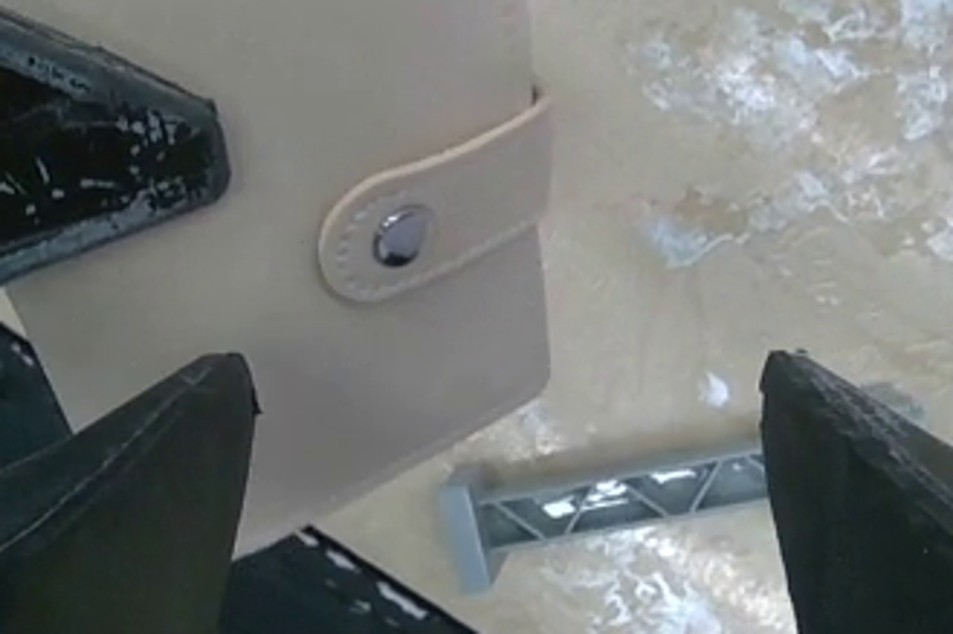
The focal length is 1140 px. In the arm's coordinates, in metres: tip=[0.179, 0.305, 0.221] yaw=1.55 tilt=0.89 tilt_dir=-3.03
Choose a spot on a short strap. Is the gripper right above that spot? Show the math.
Short strap: pixel (447, 195)
Spot straight below the gripper: (547, 354)
Offset right in the image ≈ -0.010 m
Offset up in the image ≈ 0.025 m
Image right, in the arm's axes = (cos(yaw), sin(yaw)) = (cos(1.55), sin(1.55)) = (0.021, 1.000)
Image up, in the arm's axes = (-sin(yaw), cos(yaw)) = (-1.000, 0.021)
Move = offset right × image right + offset up × image up = -0.010 × (0.021, 1.000) + 0.025 × (-1.000, 0.021) = (-0.025, -0.009) m
New position = tip + move = (0.179, 0.305) + (-0.025, -0.009) = (0.154, 0.296) m
Distance to move = √((-0.025)² + (-0.009)²) = 0.027 m
Lined up (within 0.02 m)? 0.027 ≥ 0.02, so no
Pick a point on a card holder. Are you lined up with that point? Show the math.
Card holder: pixel (346, 114)
Spot straight below the gripper: (547, 354)
Offset right in the image ≈ -0.020 m
Offset up in the image ≈ 0.035 m
Image right, in the arm's axes = (cos(yaw), sin(yaw)) = (cos(1.55), sin(1.55)) = (0.021, 1.000)
Image up, in the arm's axes = (-sin(yaw), cos(yaw)) = (-1.000, 0.021)
Move = offset right × image right + offset up × image up = -0.020 × (0.021, 1.000) + 0.035 × (-1.000, 0.021) = (-0.035, -0.019) m
New position = tip + move = (0.179, 0.305) + (-0.035, -0.019) = (0.144, 0.286) m
Distance to move = √((-0.035)² + (-0.019)²) = 0.040 m
Lined up (within 0.02 m)? 0.040 ≥ 0.02, so no
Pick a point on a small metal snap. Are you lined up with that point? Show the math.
Small metal snap: pixel (401, 233)
Spot straight below the gripper: (547, 354)
Offset right in the image ≈ -0.015 m
Offset up in the image ≈ 0.020 m
Image right, in the arm's axes = (cos(yaw), sin(yaw)) = (cos(1.55), sin(1.55)) = (0.021, 1.000)
Image up, in the arm's axes = (-sin(yaw), cos(yaw)) = (-1.000, 0.021)
Move = offset right × image right + offset up × image up = -0.015 × (0.021, 1.000) + 0.020 × (-1.000, 0.021) = (-0.020, -0.015) m
New position = tip + move = (0.179, 0.305) + (-0.020, -0.015) = (0.159, 0.290) m
Distance to move = √((-0.020)² + (-0.015)²) = 0.025 m
Lined up (within 0.02 m)? 0.025 ≥ 0.02, so no
